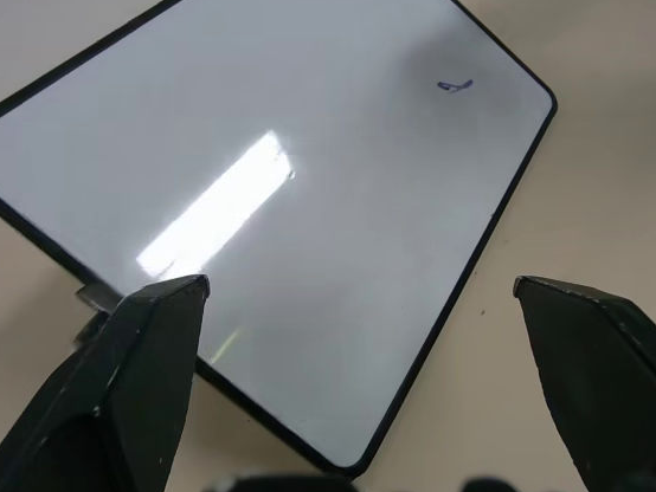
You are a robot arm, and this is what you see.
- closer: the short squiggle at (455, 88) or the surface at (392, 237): the surface at (392, 237)
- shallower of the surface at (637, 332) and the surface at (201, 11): the surface at (637, 332)
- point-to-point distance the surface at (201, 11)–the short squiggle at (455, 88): 0.15 m
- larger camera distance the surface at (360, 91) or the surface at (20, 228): the surface at (360, 91)
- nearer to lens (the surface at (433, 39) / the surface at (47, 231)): the surface at (47, 231)
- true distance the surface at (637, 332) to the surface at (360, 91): 0.20 m
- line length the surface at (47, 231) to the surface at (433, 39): 0.23 m
